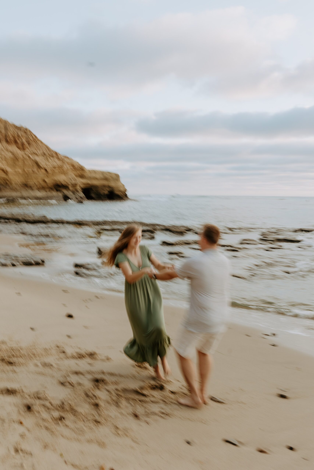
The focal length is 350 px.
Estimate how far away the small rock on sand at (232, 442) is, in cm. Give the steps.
Endpoints: (223, 438), (238, 445)
Physical size ≈ 13.5 cm
Size in the image = √((238 − 223)² + (445 − 438)²) = 17 px
Distance from the camera = focal length × physical size ÷ size in the image = 350 × 13.5 ÷ 17 = 277.9 cm
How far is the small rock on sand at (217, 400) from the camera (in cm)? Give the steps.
Endpoints: (209, 397), (225, 403)
Physical size ≈ 17.0 cm
Size in the image = √((225 − 209)² + (403 − 397)²) = 17 px
Distance from the camera = focal length × physical size ÷ size in the image = 350 × 17.0 ÷ 17 = 350.0 cm
